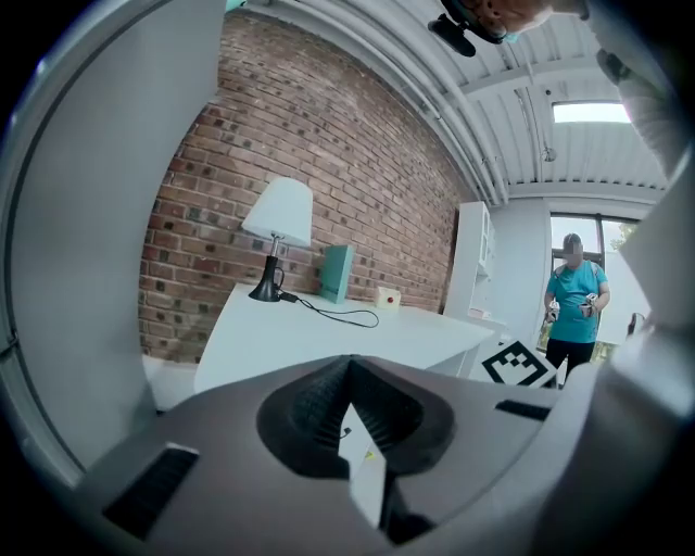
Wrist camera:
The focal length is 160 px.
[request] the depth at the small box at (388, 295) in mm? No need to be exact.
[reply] I'd estimate 781 millimeters.
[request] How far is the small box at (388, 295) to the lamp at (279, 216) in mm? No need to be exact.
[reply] ~595 millimeters
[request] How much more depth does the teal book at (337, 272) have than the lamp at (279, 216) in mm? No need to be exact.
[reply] Around 288 millimeters deeper.
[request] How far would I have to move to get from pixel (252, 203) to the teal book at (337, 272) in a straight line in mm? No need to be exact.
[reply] Roughly 436 millimeters in a straight line.
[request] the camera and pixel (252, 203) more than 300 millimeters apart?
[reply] Yes.
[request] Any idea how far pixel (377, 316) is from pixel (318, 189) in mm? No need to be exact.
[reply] ~612 millimeters
